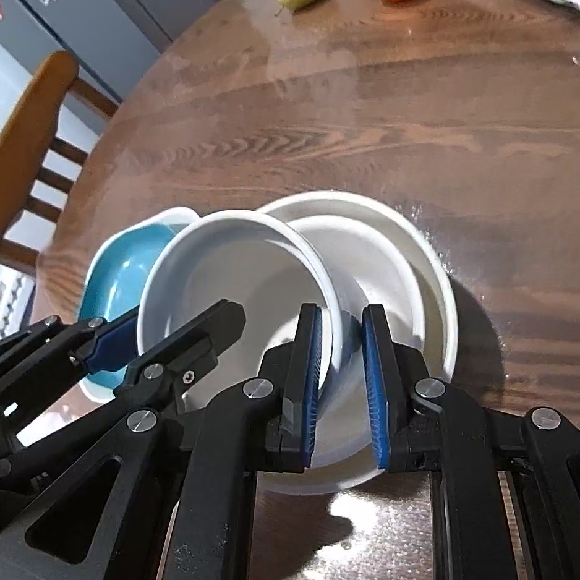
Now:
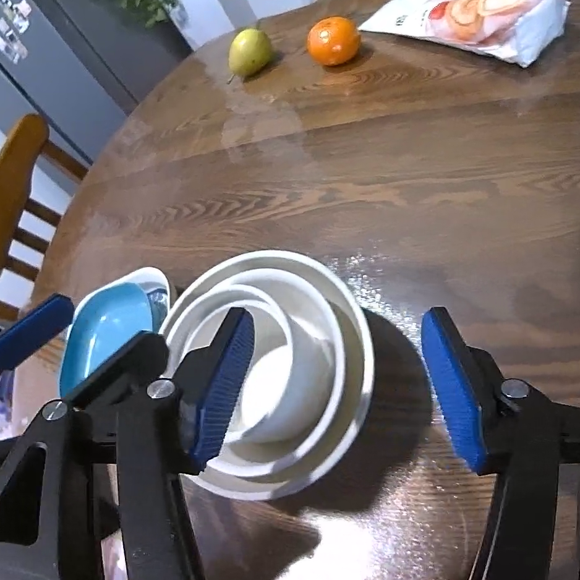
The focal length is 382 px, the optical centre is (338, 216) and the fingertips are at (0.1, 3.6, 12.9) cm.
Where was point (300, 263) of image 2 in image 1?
[365, 208]
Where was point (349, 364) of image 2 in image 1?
[429, 333]
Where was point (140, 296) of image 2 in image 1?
[169, 238]
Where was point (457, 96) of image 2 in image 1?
[532, 42]
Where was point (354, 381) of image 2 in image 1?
[435, 351]
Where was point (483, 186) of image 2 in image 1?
[563, 140]
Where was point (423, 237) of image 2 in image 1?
[498, 189]
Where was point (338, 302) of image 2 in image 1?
[413, 259]
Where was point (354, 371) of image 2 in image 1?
[434, 341]
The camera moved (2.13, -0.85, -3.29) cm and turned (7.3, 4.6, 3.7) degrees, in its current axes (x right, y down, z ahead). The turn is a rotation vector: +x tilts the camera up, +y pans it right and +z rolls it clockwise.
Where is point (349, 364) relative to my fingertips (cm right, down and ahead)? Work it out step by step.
In image 1: (429, 333)
Lens distortion: small
Corrected for the turn = (429, 333) rotated by (-7.3, -4.6, -3.7) degrees = (410, 381)
Shift in x = 410 - 349 = 61 px
Pixels from centre = 410 - 338 = 72 px
Depth = (focal length · move right - pixels from centre · move ahead) / shift = (382 · 2.13 - 72 · (-3.29)) / 61 = (813.66 - (-236.88)) / 61 = 1050.54 / 61 = 17.2 cm
Right of the camera ≈ 0.5 cm
Down from the camera ≈ 7.0 cm
Offset = (right, down, depth) - fingertips = (0.5, 7.0, 17.2) - (0.1, 3.6, 12.9) = (0.4, 3.4, 4.3) cm
Is that point where the fingertips would close? no
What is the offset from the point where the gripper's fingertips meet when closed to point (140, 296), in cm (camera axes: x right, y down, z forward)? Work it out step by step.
In image 1: (169, 238)
Lens distortion: too large to triangulate
Depth ≈ 28.2 cm
Right of the camera ≈ -16.4 cm
Down from the camera ≈ 6.6 cm
Offset = (right, down, depth) - fingertips = (-16.4, 6.6, 28.2) - (0.1, 3.6, 12.9) = (-16.5, 3.0, 15.3) cm
Is that point where the fingertips would close? no
